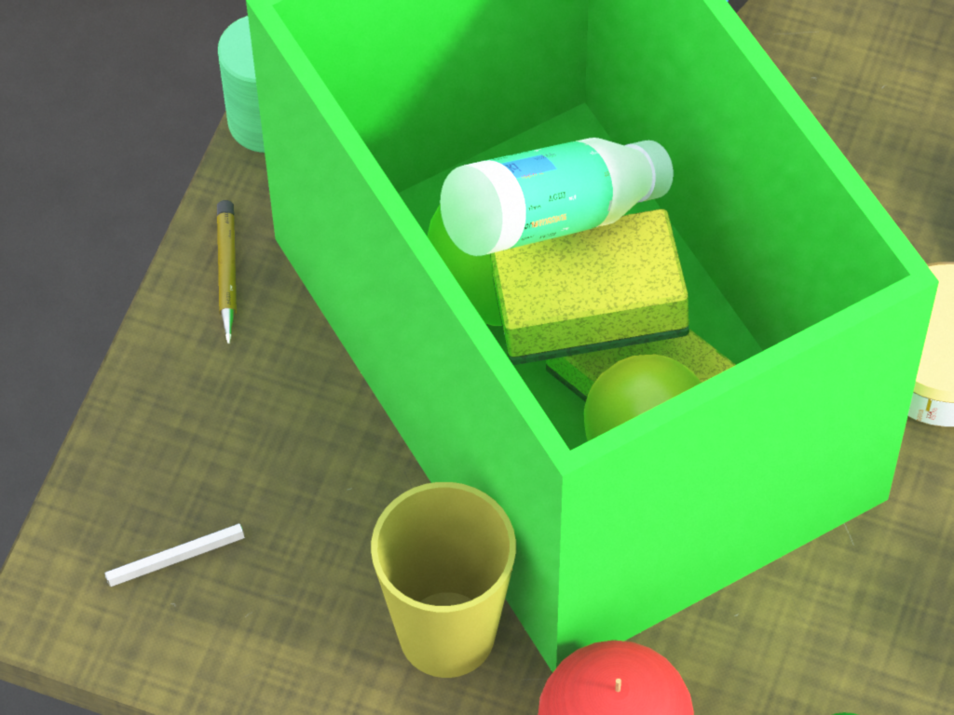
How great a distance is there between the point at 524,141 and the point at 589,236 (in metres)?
0.164

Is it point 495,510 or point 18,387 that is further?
point 18,387

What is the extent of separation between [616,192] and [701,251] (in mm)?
138

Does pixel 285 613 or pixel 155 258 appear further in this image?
pixel 155 258

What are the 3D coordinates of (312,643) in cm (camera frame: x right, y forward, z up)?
(-8.3, 157.3, -14.5)

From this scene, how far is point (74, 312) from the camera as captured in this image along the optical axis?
8.744 feet

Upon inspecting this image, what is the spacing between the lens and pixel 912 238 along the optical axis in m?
1.689

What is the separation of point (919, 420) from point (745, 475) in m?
0.180

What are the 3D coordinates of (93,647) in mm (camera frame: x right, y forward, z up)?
(-194, 1573, -147)

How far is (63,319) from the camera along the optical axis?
8.733 ft

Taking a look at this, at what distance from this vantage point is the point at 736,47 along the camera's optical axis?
148.7cm

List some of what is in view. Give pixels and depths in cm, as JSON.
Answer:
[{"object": "sponge", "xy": [592, 290], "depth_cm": 154.8}]

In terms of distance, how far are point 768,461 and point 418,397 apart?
18.5cm

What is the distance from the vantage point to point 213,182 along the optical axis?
5.612 ft

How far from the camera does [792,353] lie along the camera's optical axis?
55.17 inches

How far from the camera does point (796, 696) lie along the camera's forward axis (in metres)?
1.557

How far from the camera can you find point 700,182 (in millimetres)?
1621

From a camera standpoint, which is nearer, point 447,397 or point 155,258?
point 447,397
